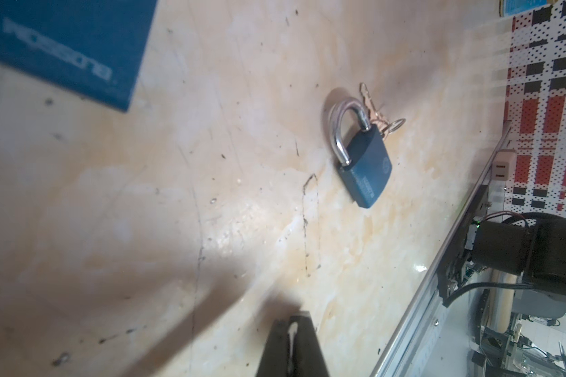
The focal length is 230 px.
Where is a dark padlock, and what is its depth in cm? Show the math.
Pixel: (365, 163)
Edges: (342, 99), (375, 201)
Apparent size = √((375 - 342)² + (201 - 99)²) = 107 px
Real size ≈ 6.2 cm
Depth = focal length · real size / apparent size = 230 · 6.2 / 107 = 13.3 cm
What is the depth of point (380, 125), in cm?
16.3
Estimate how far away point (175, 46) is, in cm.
7.6
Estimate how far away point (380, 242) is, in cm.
19.3
